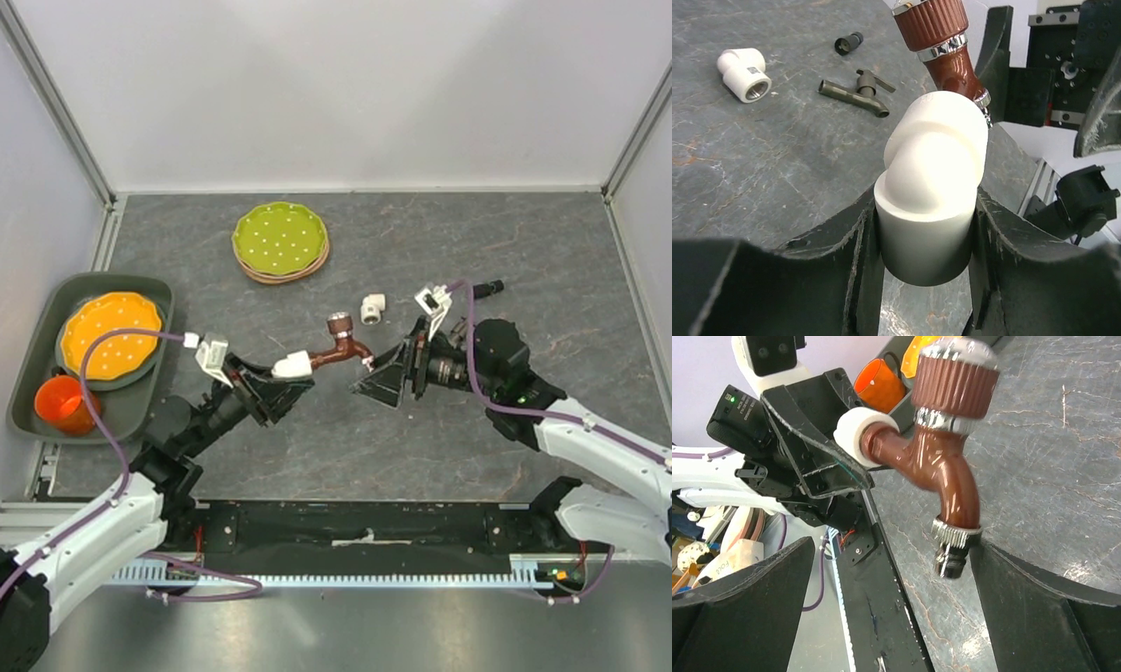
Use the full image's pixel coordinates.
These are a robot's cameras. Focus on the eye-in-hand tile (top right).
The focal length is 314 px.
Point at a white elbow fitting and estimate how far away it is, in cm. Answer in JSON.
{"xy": [931, 180], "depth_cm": 9.5}
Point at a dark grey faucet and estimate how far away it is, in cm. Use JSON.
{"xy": [856, 93], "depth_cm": 45.0}
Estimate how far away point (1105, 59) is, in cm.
22.6
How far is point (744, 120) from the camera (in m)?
0.328
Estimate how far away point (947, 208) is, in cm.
9.6
